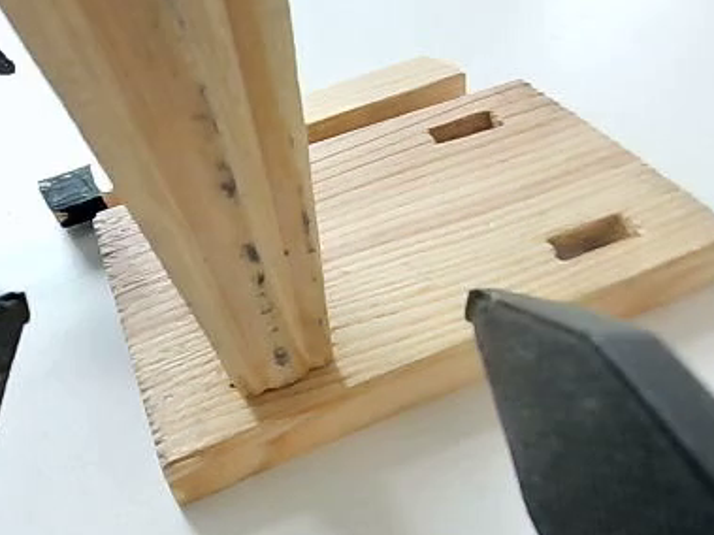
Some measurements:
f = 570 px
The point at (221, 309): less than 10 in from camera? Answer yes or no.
yes

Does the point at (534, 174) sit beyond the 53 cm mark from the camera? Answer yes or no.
no

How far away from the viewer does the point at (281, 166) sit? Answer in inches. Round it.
5 in

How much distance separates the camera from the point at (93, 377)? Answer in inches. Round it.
9 in

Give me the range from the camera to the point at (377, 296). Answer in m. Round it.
0.22 m

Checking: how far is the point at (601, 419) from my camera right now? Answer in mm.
70 mm

